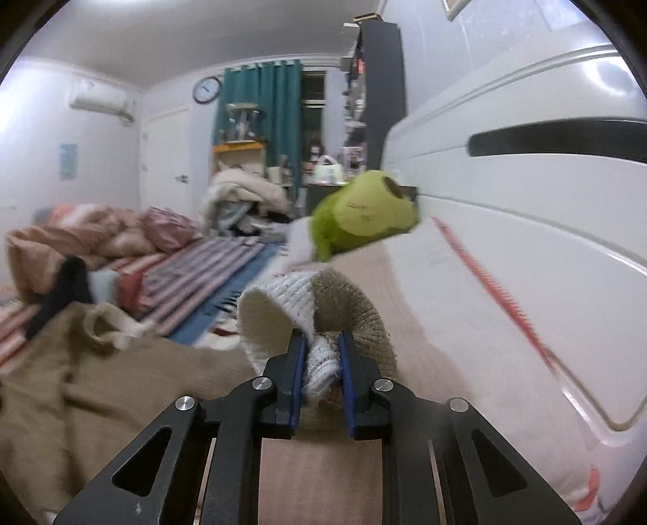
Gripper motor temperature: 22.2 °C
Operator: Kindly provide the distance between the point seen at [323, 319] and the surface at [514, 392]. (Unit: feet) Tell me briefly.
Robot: The distance is about 0.7ft.
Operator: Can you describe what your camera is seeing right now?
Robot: My dark gripper is holding a cream and beige knitted item over a bed with a white headboard and a green plush toy, in a bedroom with rumpled bedding, a wall clock and teal curtains.
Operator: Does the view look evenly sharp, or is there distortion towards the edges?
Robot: Wide-angle fisheye distortion, with dark corners.
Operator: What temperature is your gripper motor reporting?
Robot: 22.2 °C
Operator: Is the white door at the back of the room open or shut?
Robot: It looks shut.
